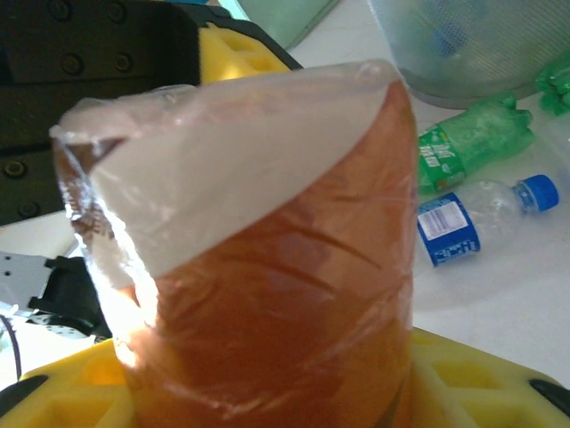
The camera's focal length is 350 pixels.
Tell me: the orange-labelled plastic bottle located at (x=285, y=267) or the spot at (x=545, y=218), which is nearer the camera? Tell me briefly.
The orange-labelled plastic bottle located at (x=285, y=267) is the nearer one.
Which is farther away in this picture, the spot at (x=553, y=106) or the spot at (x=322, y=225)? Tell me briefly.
Farther: the spot at (x=553, y=106)
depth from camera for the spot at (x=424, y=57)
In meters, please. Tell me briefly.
Roughly 0.367 m.
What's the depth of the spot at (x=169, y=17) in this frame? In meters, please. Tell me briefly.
The spot at (x=169, y=17) sits about 0.119 m away.
